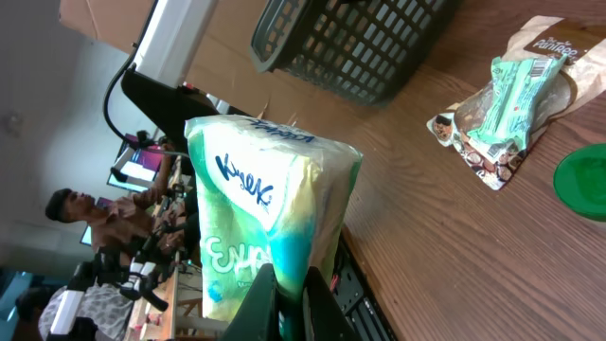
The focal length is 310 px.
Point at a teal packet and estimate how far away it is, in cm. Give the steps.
Location: (523, 79)
Edges: (500, 144), (529, 59)
Apparent span = √((529 − 500)² + (144 − 59)²) = 90 px
Real span ≈ 11.3 cm
Distance from the camera = focal length × real span / apparent span = 310 × 11.3 / 90 = 38.9 cm
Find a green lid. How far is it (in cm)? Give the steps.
Location: (579, 176)
Edges: (579, 149), (579, 214)
Apparent span = 214 − 149 = 65 px
Real span ≈ 6.0 cm
Distance from the camera = focal length × real span / apparent span = 310 × 6.0 / 65 = 28.6 cm
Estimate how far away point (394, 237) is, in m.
0.524
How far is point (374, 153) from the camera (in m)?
0.645
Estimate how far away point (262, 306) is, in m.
0.068
